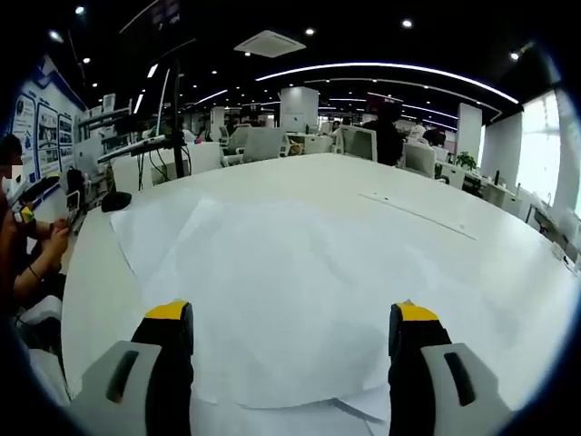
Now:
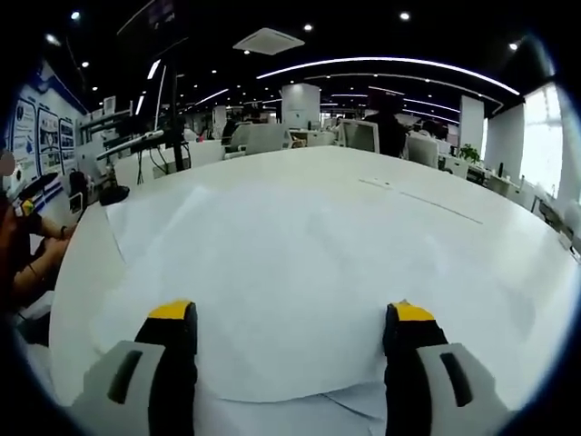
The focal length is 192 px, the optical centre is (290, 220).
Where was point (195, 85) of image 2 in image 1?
[194, 85]
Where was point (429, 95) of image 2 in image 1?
[428, 102]
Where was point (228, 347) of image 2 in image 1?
[249, 358]
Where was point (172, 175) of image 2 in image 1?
[174, 182]
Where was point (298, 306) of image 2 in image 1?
[307, 321]
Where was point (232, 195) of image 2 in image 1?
[237, 208]
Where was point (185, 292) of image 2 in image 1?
[203, 308]
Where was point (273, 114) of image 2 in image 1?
[271, 117]
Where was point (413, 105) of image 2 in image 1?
[411, 111]
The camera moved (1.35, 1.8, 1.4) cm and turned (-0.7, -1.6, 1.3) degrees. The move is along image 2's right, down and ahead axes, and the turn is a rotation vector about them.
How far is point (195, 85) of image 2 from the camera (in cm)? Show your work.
Match in image 1: (194, 85)
Lens distortion: too large to triangulate
Depth by eye ≈ 420.6 cm
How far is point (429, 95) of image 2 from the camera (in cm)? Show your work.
Match in image 1: (428, 102)
Lens distortion: too large to triangulate
Depth by eye ≈ 357.3 cm
